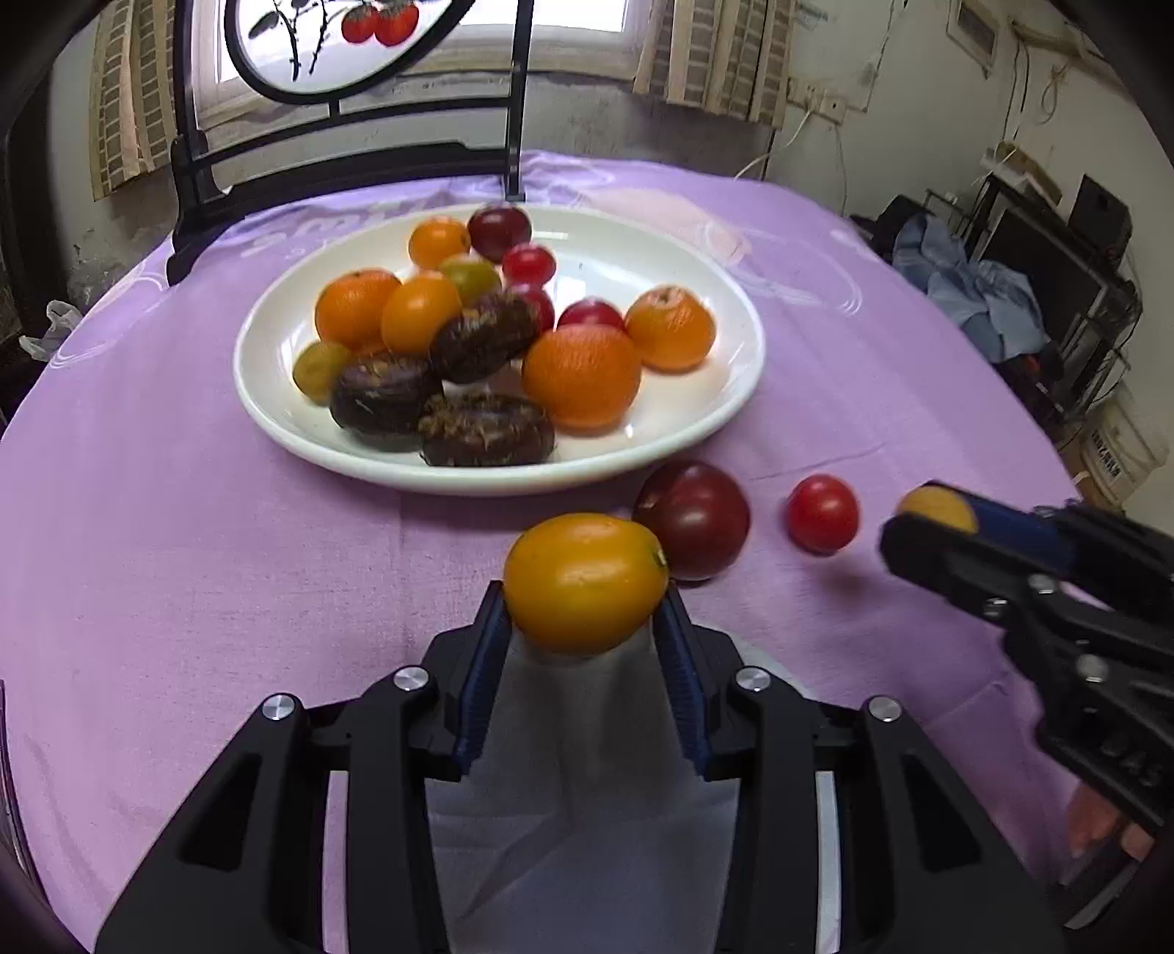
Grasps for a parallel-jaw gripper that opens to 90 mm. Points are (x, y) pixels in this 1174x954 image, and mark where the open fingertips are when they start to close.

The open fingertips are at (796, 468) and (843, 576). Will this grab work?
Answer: Yes

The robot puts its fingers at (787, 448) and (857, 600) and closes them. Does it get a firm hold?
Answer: Yes

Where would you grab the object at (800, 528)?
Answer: [[771, 475], [861, 567]]

